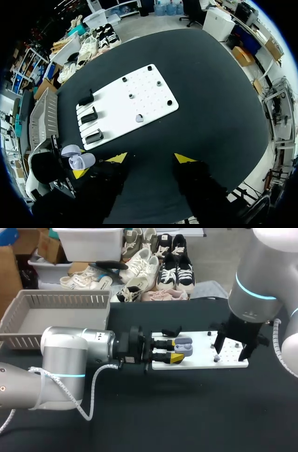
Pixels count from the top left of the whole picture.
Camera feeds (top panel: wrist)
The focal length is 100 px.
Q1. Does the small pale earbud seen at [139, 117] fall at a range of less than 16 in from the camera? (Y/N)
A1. Y

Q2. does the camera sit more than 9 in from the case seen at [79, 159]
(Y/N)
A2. N

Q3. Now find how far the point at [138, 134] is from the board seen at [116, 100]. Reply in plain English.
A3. The segment joining the board seen at [116, 100] and the point at [138, 134] has a length of 4.3 in.

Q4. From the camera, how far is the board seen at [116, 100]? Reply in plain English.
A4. The range from the camera to the board seen at [116, 100] is 10.2 in.

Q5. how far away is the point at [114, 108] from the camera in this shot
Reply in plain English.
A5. The point at [114, 108] lies at roughly 10.0 in from the camera.

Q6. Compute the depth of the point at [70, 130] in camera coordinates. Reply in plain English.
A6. From the lens, the point at [70, 130] is about 10.5 in away.

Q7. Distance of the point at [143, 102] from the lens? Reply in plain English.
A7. The depth of the point at [143, 102] is 9.8 in.

